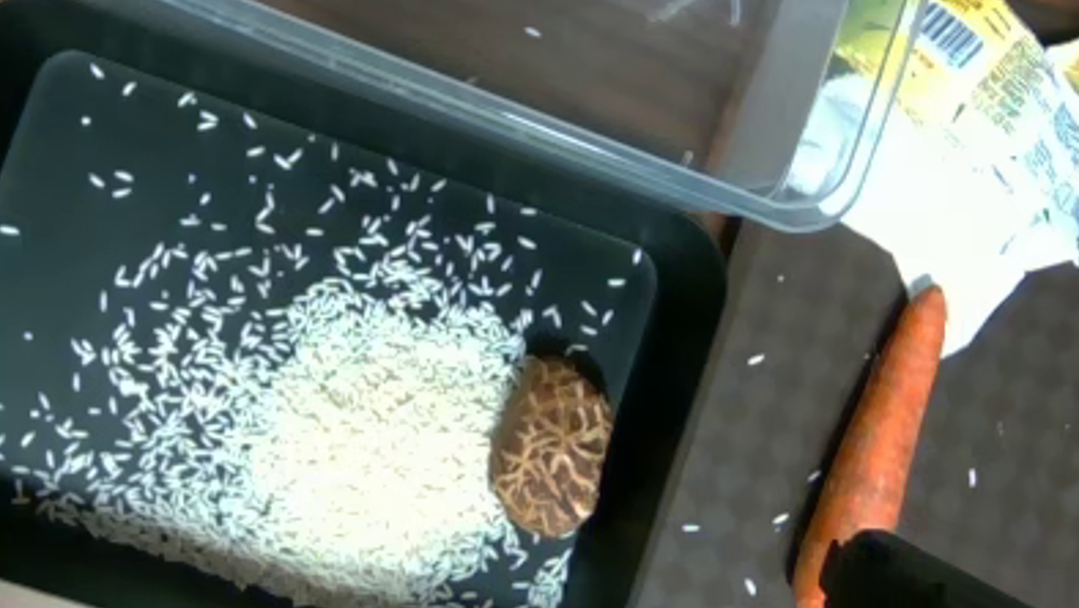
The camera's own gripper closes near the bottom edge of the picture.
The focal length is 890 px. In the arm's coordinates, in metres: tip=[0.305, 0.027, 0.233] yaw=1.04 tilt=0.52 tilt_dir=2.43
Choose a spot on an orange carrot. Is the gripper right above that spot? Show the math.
Orange carrot: pixel (874, 458)
Spot straight below the gripper: (340, 388)
Error right in the picture ≈ 0.200 m
Error up in the picture ≈ -0.025 m
Picture right, in the arm's axes = (cos(yaw), sin(yaw)) = (cos(1.04), sin(1.04)) = (0.506, 0.862)
Picture up, in the arm's axes = (-sin(yaw), cos(yaw)) = (-0.862, 0.506)
Move = error right * picture right + error up * picture up = 0.200 * (0.506, 0.862) + (-0.025) * (-0.862, 0.506) = (0.123, 0.160) m
New position = tip + move = (0.305, 0.027) + (0.123, 0.160) = (0.428, 0.187) m
Length of the move = sqrt(0.123^2 + 0.160^2) = 0.202 m
Lined up (within 0.02 m)? 0.202 >= 0.02, so no
